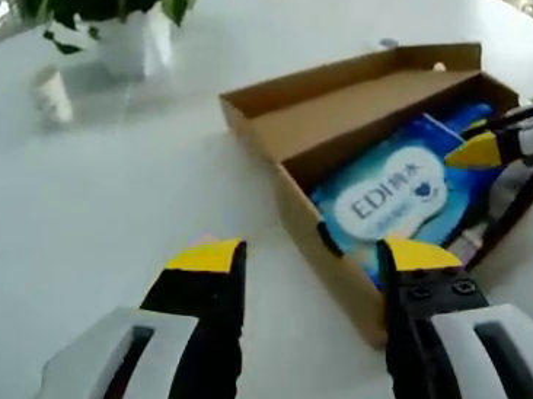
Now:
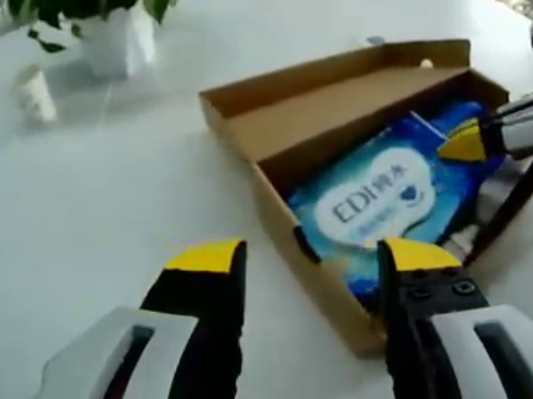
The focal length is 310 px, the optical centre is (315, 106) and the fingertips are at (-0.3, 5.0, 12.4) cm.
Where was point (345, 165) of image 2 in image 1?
[362, 164]
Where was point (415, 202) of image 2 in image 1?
[429, 198]
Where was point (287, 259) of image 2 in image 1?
[306, 255]
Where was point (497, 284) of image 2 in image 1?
[500, 284]
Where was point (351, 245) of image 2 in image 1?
[369, 240]
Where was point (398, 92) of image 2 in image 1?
[411, 95]
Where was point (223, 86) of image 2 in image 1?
[243, 89]
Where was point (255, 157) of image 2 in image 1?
[280, 157]
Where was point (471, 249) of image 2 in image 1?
[481, 245]
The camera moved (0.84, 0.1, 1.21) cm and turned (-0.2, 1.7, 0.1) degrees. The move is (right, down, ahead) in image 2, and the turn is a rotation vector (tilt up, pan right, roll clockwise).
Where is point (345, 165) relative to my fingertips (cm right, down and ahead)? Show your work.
Match in image 1: (362, 164)
Lens distortion: small
Without the rotation = (362, 164) rotated by (0.2, -1.7, -0.1) degrees = (353, 163)
Shift in x = 353 - 345 = 8 px, too small to triangulate
Depth by eye ≈ 27.2 cm
Right of the camera = (x - centre x) · depth / focal length = (345 - 315) · 27.2 / 310 = 2.6 cm
Down from the camera = (y - centre y) · depth / focal length = (165 - 106) · 27.2 / 310 = 5.2 cm
Offset = (right, down, depth) - fingertips = (2.6, 5.2, 27.2) - (-0.3, 5.0, 12.4) = (2.9, 0.2, 14.8) cm
If I closed now, would that point be between the fingertips? no
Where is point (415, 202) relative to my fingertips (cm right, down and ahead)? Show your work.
Match in image 1: (429, 198)
Lens distortion: too large to triangulate
Depth by eye ≈ 24.0 cm
Right of the camera ≈ 8.3 cm
Down from the camera ≈ 8.0 cm
Offset = (right, down, depth) - fingertips = (8.3, 8.0, 24.0) - (-0.3, 5.0, 12.4) = (8.6, 3.0, 11.6) cm
If I closed now, would that point be between the fingertips? no
